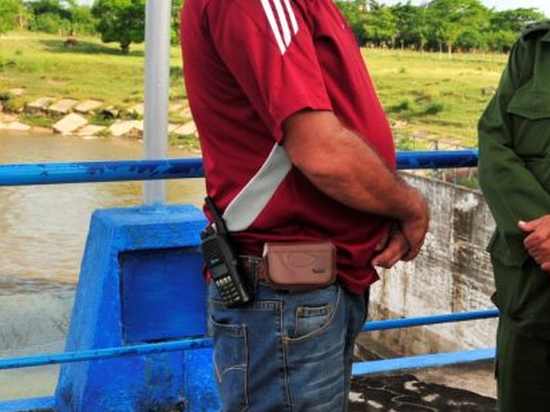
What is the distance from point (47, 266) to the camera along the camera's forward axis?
27.8m

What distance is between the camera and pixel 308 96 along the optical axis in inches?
55.0

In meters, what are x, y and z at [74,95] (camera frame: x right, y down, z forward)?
(-11.89, -6.62, 56.19)

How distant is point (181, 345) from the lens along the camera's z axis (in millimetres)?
2078

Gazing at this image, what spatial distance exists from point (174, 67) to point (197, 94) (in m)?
47.7

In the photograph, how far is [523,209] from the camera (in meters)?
2.11

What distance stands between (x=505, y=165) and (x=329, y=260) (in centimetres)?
82

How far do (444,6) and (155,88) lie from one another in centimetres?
7057

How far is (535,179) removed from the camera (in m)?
2.15

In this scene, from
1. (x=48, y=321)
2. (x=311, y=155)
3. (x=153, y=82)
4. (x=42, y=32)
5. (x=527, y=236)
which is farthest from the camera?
(x=42, y=32)

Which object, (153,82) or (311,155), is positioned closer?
(311,155)

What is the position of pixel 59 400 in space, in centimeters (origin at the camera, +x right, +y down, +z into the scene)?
(-88, 80, 395)

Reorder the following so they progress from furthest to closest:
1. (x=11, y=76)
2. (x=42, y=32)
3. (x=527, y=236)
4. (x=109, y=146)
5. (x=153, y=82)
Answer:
(x=42, y=32), (x=11, y=76), (x=109, y=146), (x=153, y=82), (x=527, y=236)

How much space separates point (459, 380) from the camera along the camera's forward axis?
16.2 feet

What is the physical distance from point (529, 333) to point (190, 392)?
212 centimetres

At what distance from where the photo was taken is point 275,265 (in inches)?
58.8

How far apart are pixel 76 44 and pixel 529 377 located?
70.6 meters

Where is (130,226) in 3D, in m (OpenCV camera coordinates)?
(-0.57, 0.08, 3.76)

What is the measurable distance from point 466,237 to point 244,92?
1558cm

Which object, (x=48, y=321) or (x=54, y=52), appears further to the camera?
(x=54, y=52)

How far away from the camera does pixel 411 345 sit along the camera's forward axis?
1828 cm

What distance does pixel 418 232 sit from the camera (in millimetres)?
1636

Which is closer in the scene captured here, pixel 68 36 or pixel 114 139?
pixel 114 139
